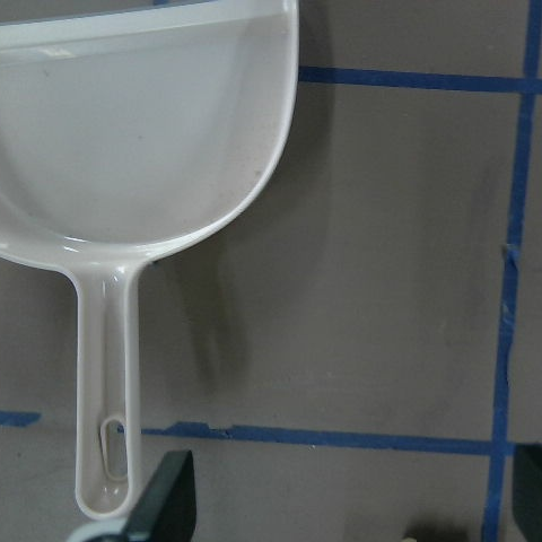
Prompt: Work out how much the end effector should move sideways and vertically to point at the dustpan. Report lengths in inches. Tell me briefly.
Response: About 5.5 in to the left and 4.9 in up.

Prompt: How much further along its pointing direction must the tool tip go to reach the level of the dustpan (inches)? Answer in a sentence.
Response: I'd say 7.7 in.

